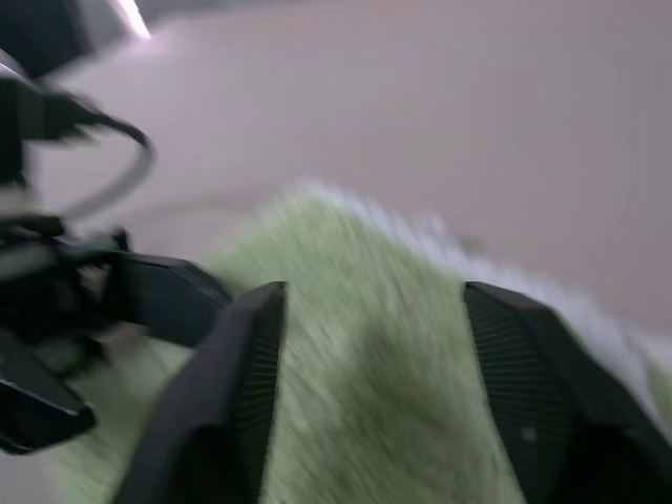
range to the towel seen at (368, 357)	113 mm
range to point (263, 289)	90 mm
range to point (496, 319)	85 mm
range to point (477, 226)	139 mm
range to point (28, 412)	92 mm
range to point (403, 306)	122 mm
